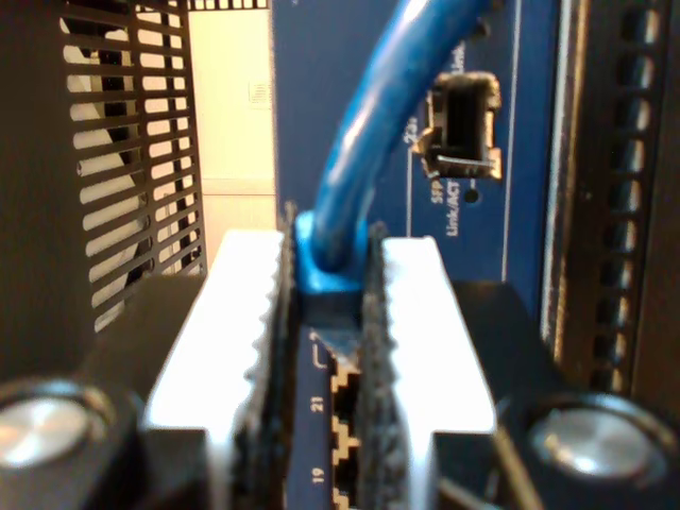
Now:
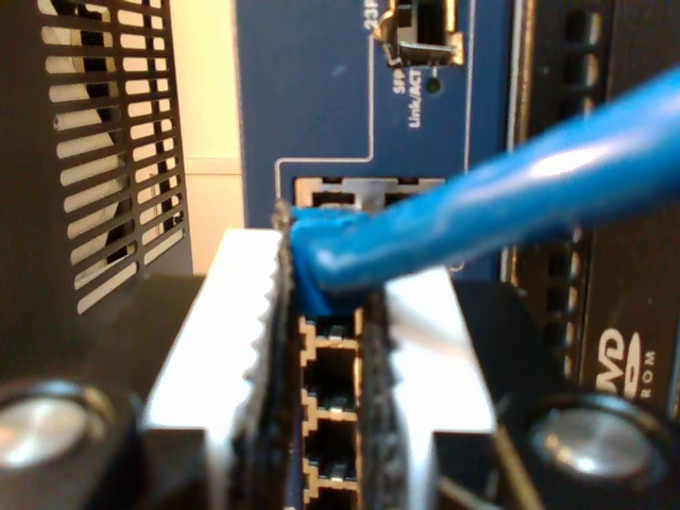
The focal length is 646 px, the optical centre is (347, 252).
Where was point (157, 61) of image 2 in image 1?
[178, 100]
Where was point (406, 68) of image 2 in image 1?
[444, 179]
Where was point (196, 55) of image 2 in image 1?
[211, 79]
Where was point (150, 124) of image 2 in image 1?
[170, 163]
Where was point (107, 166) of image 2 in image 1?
[128, 207]
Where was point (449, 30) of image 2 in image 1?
[488, 145]
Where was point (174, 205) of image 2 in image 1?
[192, 240]
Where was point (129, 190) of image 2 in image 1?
[148, 230]
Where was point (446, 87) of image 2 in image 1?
[484, 198]
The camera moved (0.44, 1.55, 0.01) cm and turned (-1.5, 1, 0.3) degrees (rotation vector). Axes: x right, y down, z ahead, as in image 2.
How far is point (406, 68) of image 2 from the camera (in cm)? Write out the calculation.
Same point in image 1: (444, 179)
Lens distortion: small
With the camera's turn undone = (444, 179) rotated by (1.5, -1, -0.3) degrees = (432, 162)
Disparity in y = 162 − 68 = 94 px
Pixels from centre = 162 − 252 = -90 px
Depth = (focal length × move down − pixels from centre × move ahead) / disparity = (646 × 1.55 − (-90) × 0.01) / 94 = (1001.3 − (-0.9)) / 94 = 1002.2 / 94 = 10.7 cm
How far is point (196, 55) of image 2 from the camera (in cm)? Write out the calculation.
Same point in image 1: (211, 79)
Lens distortion: small
With the camera's turn undone = (211, 79) rotated by (1.5, -1, -0.3) degrees = (197, 61)
Disparity in y = 61 − 55 = 6 px, too small to triangulate
Depth by eye ≈ 208.5 cm
